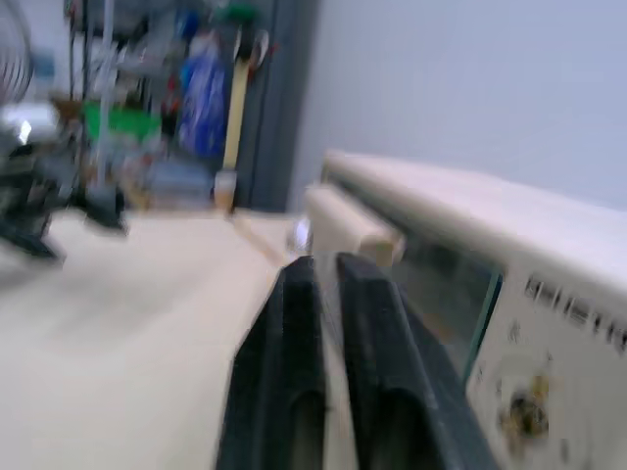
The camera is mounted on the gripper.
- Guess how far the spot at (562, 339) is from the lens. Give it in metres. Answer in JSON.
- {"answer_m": 0.142}
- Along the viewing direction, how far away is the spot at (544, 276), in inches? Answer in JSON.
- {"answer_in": 6.0}
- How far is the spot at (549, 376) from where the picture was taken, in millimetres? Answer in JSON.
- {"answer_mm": 148}
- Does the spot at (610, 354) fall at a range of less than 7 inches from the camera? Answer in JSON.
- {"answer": true}
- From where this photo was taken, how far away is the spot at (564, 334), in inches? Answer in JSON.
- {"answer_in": 5.5}
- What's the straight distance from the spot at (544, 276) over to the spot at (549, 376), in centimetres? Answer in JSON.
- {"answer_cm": 3.9}
